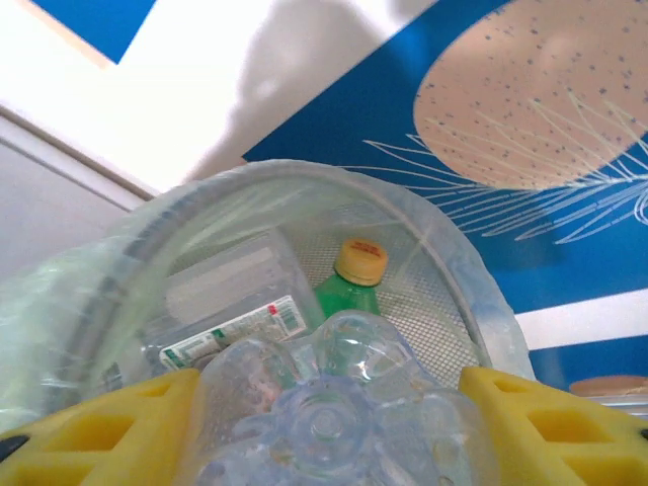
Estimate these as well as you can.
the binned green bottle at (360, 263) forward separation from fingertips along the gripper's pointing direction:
14.3 cm
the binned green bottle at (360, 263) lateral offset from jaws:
right: 1.9 cm
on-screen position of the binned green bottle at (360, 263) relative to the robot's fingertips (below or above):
above
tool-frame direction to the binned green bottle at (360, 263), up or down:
down
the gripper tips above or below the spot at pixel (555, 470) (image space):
above
